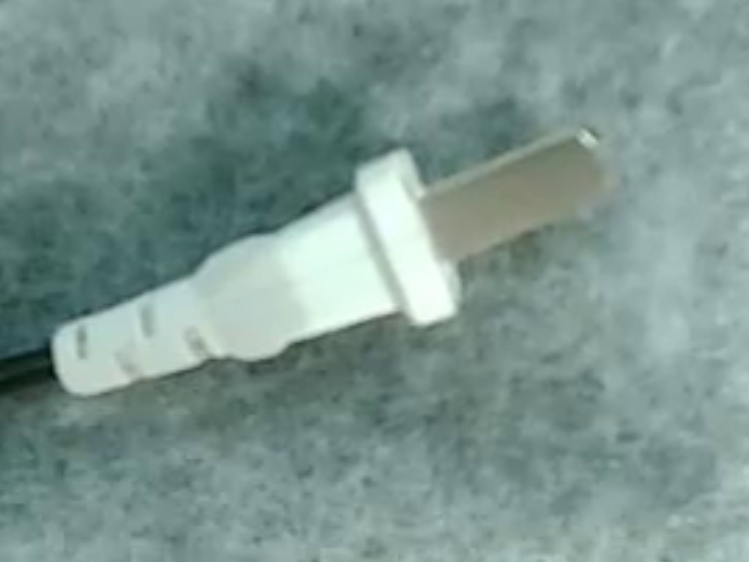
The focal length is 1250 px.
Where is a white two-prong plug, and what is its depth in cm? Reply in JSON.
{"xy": [377, 254], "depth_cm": 10.4}
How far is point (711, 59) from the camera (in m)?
0.12
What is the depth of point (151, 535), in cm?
13.5
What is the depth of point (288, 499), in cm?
13.4
